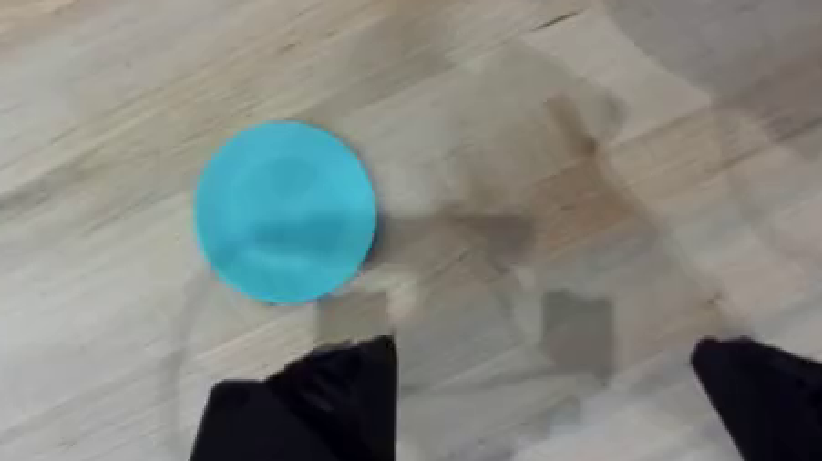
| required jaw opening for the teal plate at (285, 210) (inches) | 4.5 |
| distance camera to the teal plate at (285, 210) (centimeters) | 42.3 |
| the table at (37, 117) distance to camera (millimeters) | 421 |
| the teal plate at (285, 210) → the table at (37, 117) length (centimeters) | 16.7 |
